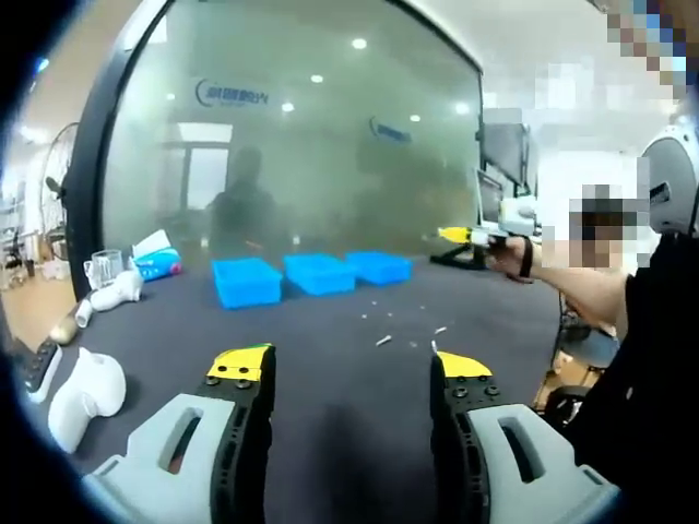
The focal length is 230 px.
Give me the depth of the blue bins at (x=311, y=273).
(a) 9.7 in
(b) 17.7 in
(b)
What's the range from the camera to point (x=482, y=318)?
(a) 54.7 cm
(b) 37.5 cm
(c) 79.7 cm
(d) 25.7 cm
(b)
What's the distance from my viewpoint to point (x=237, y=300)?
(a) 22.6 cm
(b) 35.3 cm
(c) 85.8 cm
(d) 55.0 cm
(b)
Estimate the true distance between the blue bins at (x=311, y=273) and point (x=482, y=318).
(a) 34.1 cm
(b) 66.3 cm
(a)
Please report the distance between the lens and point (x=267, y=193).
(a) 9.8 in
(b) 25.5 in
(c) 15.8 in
(b)
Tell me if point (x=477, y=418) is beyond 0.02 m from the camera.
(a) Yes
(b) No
(a)
